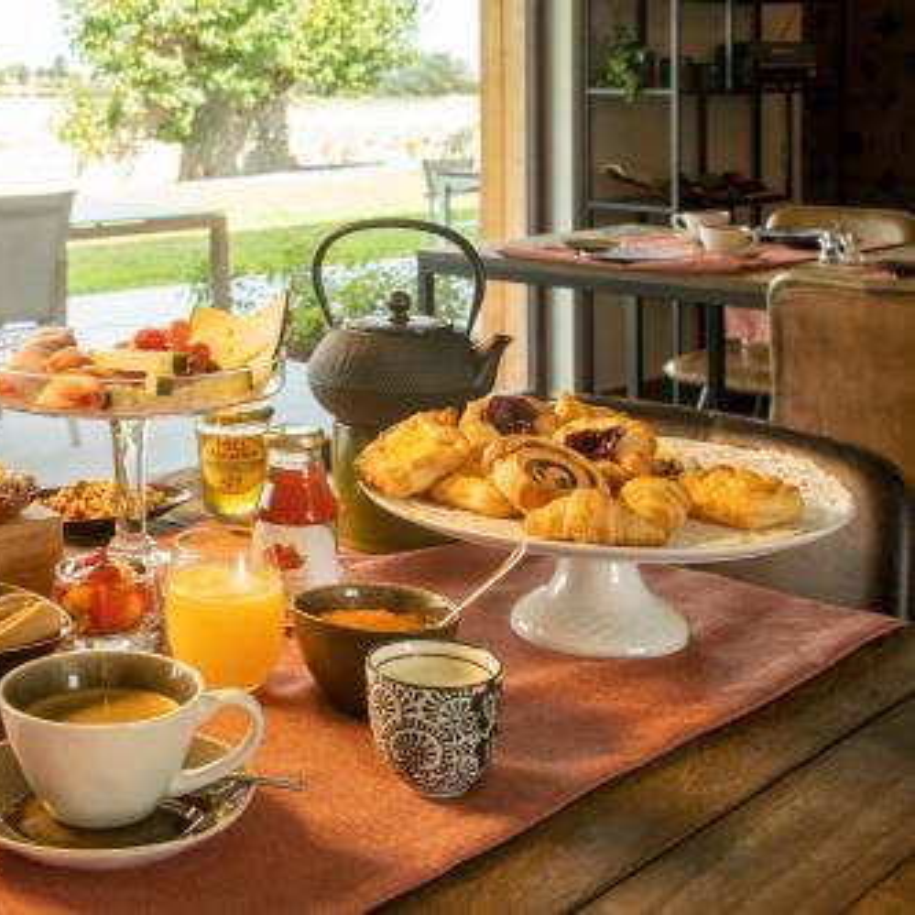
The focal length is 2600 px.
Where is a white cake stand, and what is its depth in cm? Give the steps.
Location: (611, 572)
Opposite edges: (391, 512), (853, 512)
Size in the image = 853 - 391 = 462 px
True size: about 28.8 cm
Depth = focal length * true size / size in the image = 2600 * 28.8 / 462 = 162.1 cm
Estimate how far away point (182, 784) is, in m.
1.330
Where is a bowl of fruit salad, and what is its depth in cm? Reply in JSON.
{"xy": [136, 366], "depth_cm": 170.8}
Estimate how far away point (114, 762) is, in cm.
129.9
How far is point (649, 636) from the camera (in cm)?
160.7
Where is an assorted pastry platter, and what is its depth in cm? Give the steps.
Location: (594, 506)
Opposite edges: (358, 473), (836, 528)
Size in the image = sqrt((836 - 358)^2 + (528 - 473)^2) = 481 px
True size: about 30.1 cm
Depth = focal length * true size / size in the image = 2600 * 30.1 / 481 = 162.7 cm
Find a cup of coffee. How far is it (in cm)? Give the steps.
Location: (114, 732)
Opposite edges: (4, 729), (259, 735)
Size in the image = sqrt((259 - 4)^2 + (735 - 729)^2) = 255 px
True size: about 12.9 cm
Depth = focal length * true size / size in the image = 2600 * 12.9 / 255 = 131.5 cm
